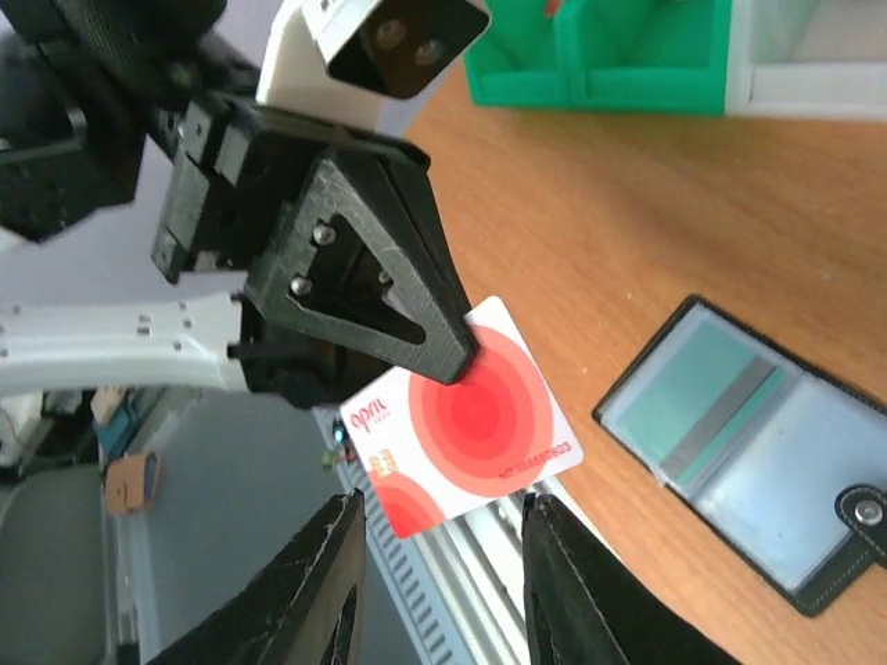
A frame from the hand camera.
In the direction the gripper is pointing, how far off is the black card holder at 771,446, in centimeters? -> 16.2
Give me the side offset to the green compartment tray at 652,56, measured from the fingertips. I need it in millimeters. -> 163 right
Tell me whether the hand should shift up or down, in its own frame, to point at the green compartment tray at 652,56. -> up
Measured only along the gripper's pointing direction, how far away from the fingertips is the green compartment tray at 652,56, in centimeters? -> 40.7
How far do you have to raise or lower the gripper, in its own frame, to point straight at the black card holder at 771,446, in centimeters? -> 11.0 down
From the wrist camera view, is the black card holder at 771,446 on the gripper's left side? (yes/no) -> No.
